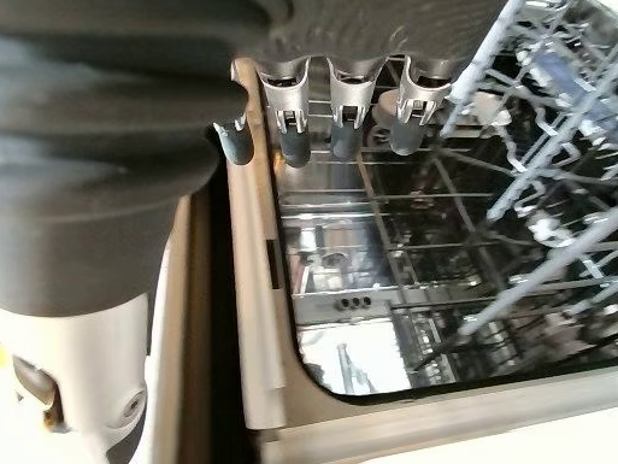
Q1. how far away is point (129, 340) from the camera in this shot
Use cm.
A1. ~7.0 centimeters.

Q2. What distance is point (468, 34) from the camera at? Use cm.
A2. ~7.3 centimeters.

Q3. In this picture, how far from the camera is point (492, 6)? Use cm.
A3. ~6.6 centimeters.

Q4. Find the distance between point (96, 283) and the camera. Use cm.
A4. ~6.0 centimeters.

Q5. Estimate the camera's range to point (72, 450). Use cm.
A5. ~7.3 centimeters.

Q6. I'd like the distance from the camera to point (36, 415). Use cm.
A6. ~6.6 centimeters.

